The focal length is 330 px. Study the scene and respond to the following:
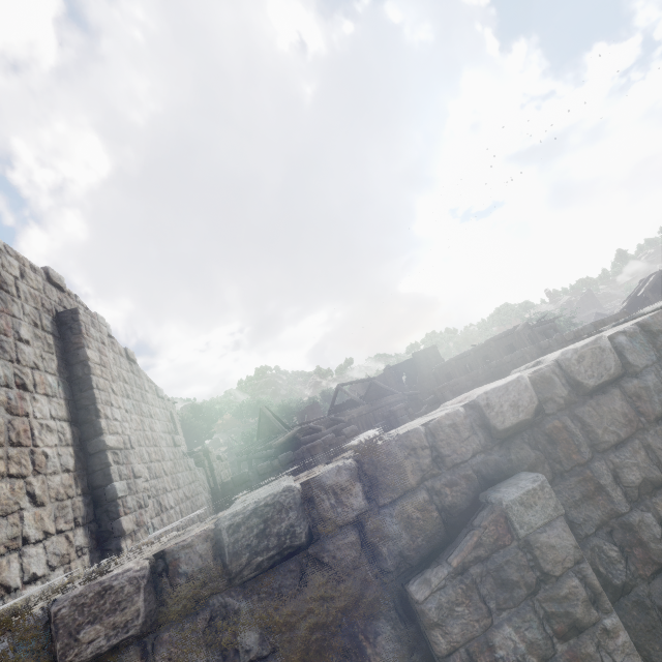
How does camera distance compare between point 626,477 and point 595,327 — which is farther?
point 595,327

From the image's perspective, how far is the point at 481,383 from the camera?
2380 centimetres

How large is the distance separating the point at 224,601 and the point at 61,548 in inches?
189

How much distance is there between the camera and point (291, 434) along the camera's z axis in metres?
26.8

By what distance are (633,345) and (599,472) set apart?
4.72 ft

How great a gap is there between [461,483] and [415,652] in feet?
3.97

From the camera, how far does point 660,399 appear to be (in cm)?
331

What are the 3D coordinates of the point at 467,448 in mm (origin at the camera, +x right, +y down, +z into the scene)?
(1200, 1036, 2920)

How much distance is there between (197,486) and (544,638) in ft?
44.0

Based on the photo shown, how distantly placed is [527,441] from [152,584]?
320cm

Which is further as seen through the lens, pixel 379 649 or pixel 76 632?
pixel 379 649

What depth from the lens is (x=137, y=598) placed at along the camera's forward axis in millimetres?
2219

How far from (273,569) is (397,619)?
988mm

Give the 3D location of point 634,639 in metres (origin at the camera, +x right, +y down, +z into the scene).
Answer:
(2.37, 2.41, 2.59)

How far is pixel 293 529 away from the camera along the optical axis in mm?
2482

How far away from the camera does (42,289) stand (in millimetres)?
7223

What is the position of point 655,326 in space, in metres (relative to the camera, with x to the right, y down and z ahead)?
(3.53, -0.05, 3.60)

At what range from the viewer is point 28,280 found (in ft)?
22.3

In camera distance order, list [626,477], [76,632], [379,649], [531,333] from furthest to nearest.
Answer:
[531,333] → [626,477] → [379,649] → [76,632]

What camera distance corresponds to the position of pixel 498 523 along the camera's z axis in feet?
8.00

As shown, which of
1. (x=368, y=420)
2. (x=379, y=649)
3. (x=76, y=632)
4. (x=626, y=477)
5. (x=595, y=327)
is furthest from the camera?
(x=368, y=420)

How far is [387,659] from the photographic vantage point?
234 cm

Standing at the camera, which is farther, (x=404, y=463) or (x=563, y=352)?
(x=563, y=352)
